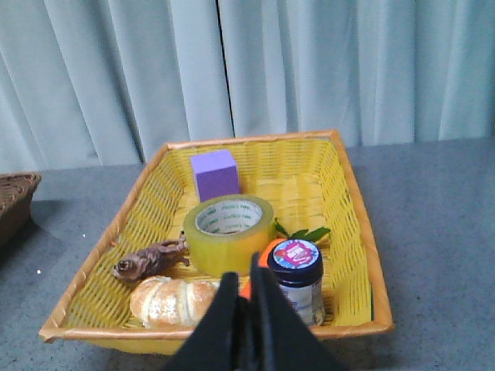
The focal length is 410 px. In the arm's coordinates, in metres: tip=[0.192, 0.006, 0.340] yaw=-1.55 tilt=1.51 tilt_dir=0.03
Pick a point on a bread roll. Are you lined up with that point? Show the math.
Bread roll: at (177, 302)
Where the gripper would land, going straight down: below the picture
Offset right in the picture ≈ -0.086 m
Offset up in the picture ≈ 0.203 m
Picture right, in the arm's axes = (cos(yaw), sin(yaw)) = (cos(-1.55), sin(-1.55)) = (0.021, -1.000)
Picture up, in the arm's axes = (-sin(yaw), cos(yaw)) = (1.000, 0.021)
Move = offset right * picture right + offset up * picture up = -0.086 * (0.021, -1.000) + 0.203 * (1.000, 0.021) = (0.201, 0.090) m
New position = tip + move = (0.192, 0.006) + (0.201, 0.090) = (0.393, 0.096) m
Length of the move = sqrt(0.201^2 + 0.090^2) = 0.220 m
Lined up (within 0.02 m)? 0.220 >= 0.02, so no
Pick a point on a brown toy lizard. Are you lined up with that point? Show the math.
Brown toy lizard: at (149, 259)
Where the gripper would land, going straight down: below the picture
Offset right in the picture ≈ -0.126 m
Offset up in the picture ≈ 0.275 m
Picture right, in the arm's axes = (cos(yaw), sin(yaw)) = (cos(-1.55), sin(-1.55)) = (0.021, -1.000)
Picture up, in the arm's axes = (-sin(yaw), cos(yaw)) = (1.000, 0.021)
Move = offset right * picture right + offset up * picture up = -0.126 * (0.021, -1.000) + 0.275 * (1.000, 0.021) = (0.272, 0.132) m
New position = tip + move = (0.192, 0.006) + (0.272, 0.132) = (0.464, 0.138) m
Length of the move = sqrt(0.272^2 + 0.132^2) = 0.302 m
Lined up (within 0.02 m)? 0.302 >= 0.02, so no
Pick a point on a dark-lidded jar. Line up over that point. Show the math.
Dark-lidded jar: at (299, 279)
Where the gripper would land, going straight down: below the picture
Offset right in the picture ≈ 0.025 m
Offset up in the picture ≈ 0.195 m
Picture right, in the arm's axes = (cos(yaw), sin(yaw)) = (cos(-1.55), sin(-1.55)) = (0.021, -1.000)
Picture up, in the arm's axes = (-sin(yaw), cos(yaw)) = (1.000, 0.021)
Move = offset right * picture right + offset up * picture up = 0.025 * (0.021, -1.000) + 0.195 * (1.000, 0.021) = (0.196, -0.021) m
New position = tip + move = (0.192, 0.006) + (0.196, -0.021) = (0.388, -0.015) m
Length of the move = sqrt(0.196^2 + (-0.021)^2) = 0.197 m
Lined up before moving (within 0.02 m)? 0.197 >= 0.02, so no
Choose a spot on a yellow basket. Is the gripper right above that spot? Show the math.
Yellow basket: at (355, 250)
Where the gripper would land, going straight down: below the picture
Offset right in the picture ≈ 0.087 m
Offset up in the picture ≈ 0.258 m
Picture right, in the arm's axes = (cos(yaw), sin(yaw)) = (cos(-1.55), sin(-1.55)) = (0.021, -1.000)
Picture up, in the arm's axes = (-sin(yaw), cos(yaw)) = (1.000, 0.021)
Move = offset right * picture right + offset up * picture up = 0.087 * (0.021, -1.000) + 0.258 * (1.000, 0.021) = (0.260, -0.082) m
New position = tip + move = (0.192, 0.006) + (0.260, -0.082) = (0.452, -0.076) m
Length of the move = sqrt(0.260^2 + (-0.082)^2) = 0.273 m
Lined up (within 0.02 m)? 0.273 >= 0.02, so no
